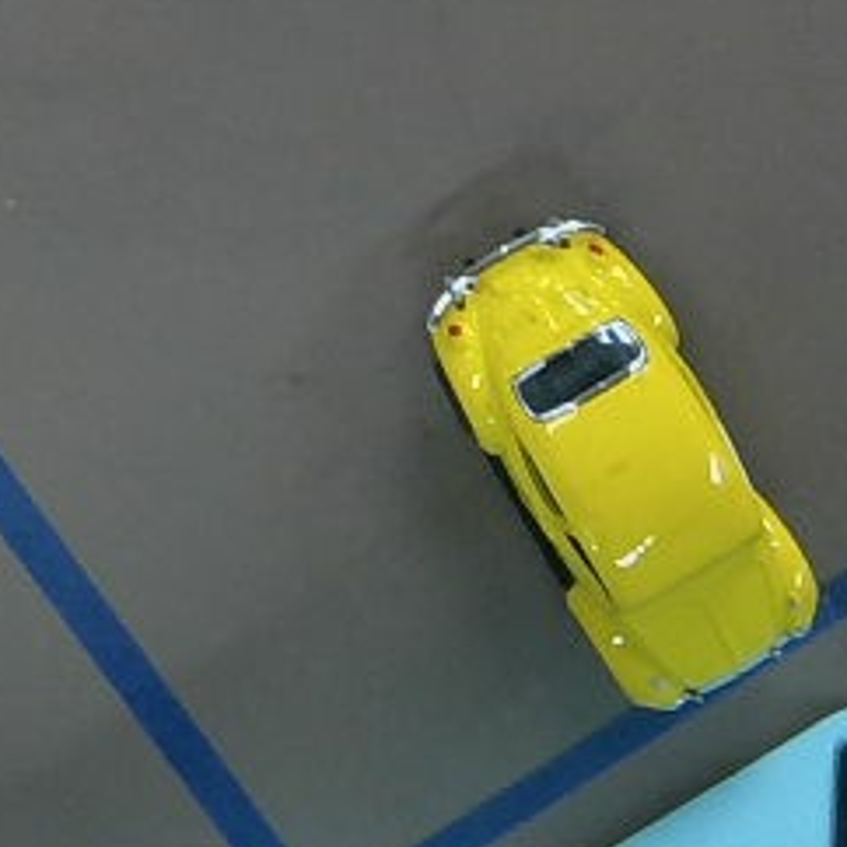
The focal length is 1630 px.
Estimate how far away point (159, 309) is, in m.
0.341
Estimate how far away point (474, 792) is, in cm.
36.8
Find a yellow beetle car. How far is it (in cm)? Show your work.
Pixel: (684, 582)
Opposite edges: (499, 246), (739, 673)
Size in pixels = √((739 - 499)² + (673 - 246)²) = 490 px
Real size ≈ 10.1 cm
Depth = focal length × real size / size in pixels = 1630 × 10.1 / 490 = 33.6 cm
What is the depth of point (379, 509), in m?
0.354
